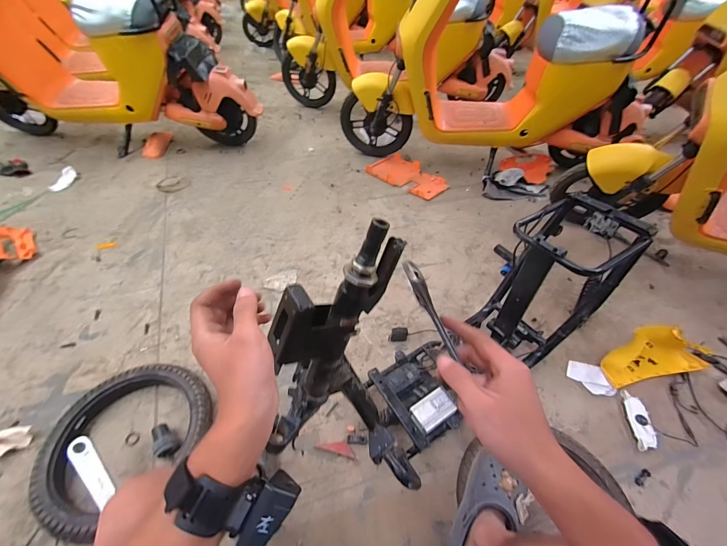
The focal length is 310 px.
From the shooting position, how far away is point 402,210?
1.483 metres

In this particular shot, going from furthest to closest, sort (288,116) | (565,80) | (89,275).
(288,116) → (565,80) → (89,275)

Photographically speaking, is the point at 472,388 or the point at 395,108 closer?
the point at 472,388

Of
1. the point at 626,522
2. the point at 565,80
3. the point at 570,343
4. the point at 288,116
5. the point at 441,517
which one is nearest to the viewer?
the point at 626,522

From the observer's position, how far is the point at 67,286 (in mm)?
1097

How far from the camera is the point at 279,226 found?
137.8cm

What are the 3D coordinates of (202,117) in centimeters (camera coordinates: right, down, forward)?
(-84.4, -81.5, 164.4)

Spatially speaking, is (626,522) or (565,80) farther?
(565,80)

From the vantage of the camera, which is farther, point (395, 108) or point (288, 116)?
point (288, 116)

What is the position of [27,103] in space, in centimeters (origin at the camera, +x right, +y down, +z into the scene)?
(-166.9, -84.5, 156.3)

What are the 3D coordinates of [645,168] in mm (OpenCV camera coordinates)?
(979, -361, 1091)

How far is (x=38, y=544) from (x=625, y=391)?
145.1 centimetres

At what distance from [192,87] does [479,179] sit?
1.485 m

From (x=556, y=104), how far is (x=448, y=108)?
486 mm

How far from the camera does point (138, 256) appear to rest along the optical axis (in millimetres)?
1215

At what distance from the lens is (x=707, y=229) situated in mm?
1187

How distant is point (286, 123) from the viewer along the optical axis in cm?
209.5

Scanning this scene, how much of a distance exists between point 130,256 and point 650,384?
5.938 ft

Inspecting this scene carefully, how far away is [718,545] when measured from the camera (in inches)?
27.46

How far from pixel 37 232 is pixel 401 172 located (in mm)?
1605

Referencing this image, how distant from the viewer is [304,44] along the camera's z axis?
1.979 meters

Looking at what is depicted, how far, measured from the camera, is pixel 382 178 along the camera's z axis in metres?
1.643

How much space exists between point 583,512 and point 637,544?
0.033 metres
